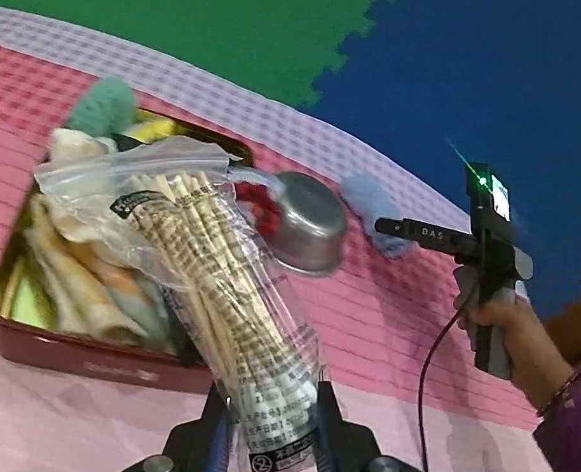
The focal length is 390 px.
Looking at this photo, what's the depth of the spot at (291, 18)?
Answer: 52.3 centimeters.
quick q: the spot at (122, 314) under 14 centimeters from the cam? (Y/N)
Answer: N.
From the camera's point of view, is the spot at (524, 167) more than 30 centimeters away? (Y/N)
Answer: Y.
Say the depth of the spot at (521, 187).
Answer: 70.7 centimeters.
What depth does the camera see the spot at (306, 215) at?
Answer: 37.3 centimeters.
